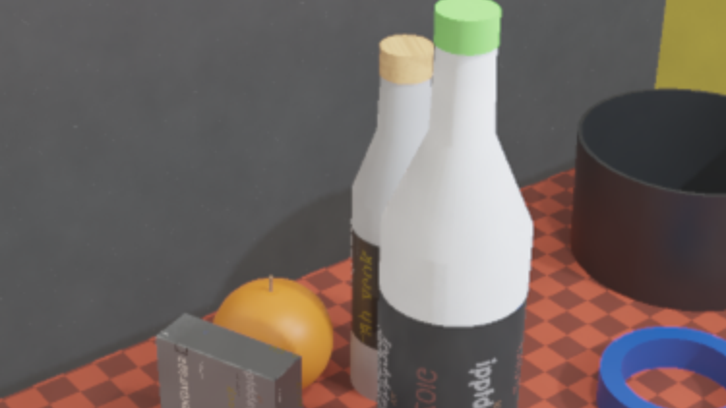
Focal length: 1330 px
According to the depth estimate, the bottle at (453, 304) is 25 inches from the camera.
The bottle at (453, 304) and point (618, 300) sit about 13 inches from each other.
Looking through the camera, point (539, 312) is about 36 inches away.
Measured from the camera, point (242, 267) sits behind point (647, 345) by 17 inches.
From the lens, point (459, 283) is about 25 inches away.
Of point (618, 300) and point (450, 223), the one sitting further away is point (618, 300).
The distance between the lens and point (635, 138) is 41 inches.
